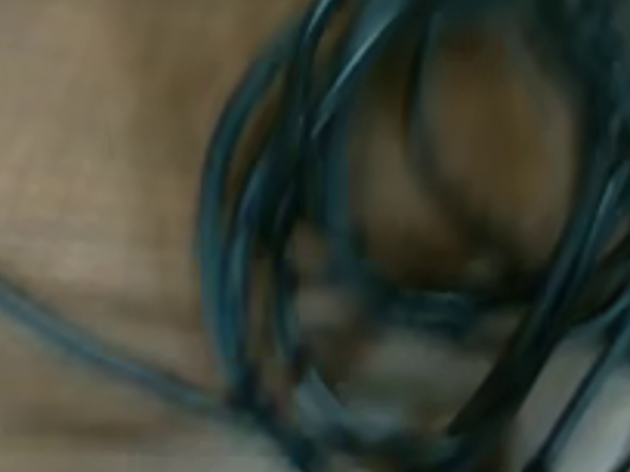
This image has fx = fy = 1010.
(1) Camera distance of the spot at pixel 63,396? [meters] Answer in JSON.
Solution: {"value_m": 0.17}
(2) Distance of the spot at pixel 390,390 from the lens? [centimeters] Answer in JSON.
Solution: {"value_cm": 19}
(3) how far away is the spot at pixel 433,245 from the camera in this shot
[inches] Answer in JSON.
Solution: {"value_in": 8}
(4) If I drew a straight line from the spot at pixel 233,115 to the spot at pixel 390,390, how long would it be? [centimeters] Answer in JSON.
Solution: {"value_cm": 6}
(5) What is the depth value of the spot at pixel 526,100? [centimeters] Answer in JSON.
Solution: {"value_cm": 19}
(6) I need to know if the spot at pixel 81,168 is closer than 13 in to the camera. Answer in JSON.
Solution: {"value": true}
